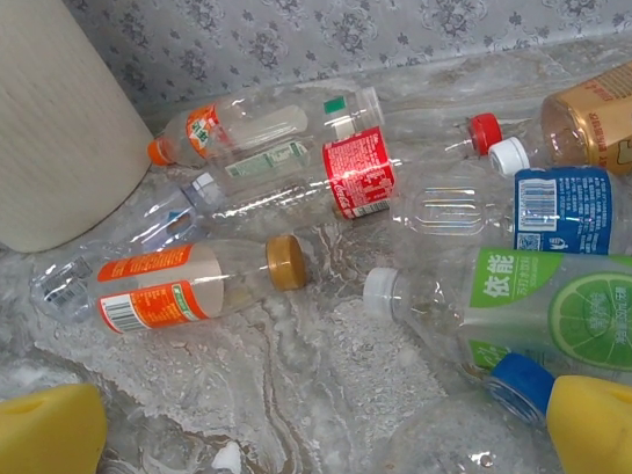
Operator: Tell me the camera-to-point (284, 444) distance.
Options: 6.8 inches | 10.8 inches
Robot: 10.8 inches
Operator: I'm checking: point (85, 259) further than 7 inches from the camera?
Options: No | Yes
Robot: Yes
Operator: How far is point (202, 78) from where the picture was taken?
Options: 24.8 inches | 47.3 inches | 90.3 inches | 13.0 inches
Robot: 24.8 inches
